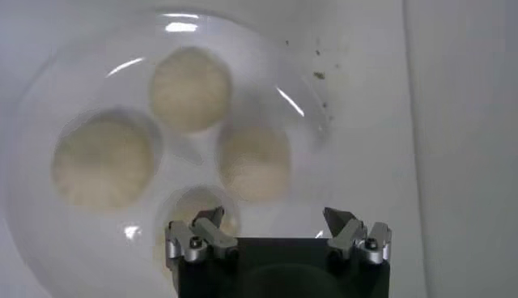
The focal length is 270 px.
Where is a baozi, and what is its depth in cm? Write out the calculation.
Location: (192, 88)
Endpoints: (190, 47), (190, 132)
Apparent span = 132 − 47 = 85 px
Physical span ≈ 8.8 cm
Depth = focal length × physical span ÷ apparent span = 270 × 8.8 ÷ 85 = 28.0 cm
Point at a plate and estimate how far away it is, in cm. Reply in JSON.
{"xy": [48, 97], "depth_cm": 23.2}
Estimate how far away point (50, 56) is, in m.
0.247
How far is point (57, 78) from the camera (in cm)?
23.3
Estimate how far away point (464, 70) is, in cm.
38.2
